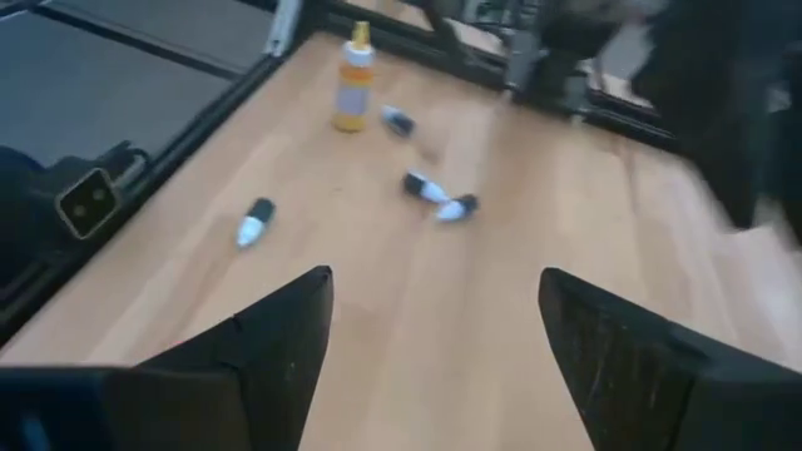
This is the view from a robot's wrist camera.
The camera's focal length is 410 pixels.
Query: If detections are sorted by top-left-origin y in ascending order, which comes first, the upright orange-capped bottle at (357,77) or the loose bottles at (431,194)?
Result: The upright orange-capped bottle.
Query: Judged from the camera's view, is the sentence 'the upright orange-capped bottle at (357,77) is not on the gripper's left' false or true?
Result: False.
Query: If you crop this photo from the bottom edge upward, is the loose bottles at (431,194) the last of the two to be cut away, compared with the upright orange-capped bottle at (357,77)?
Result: No.
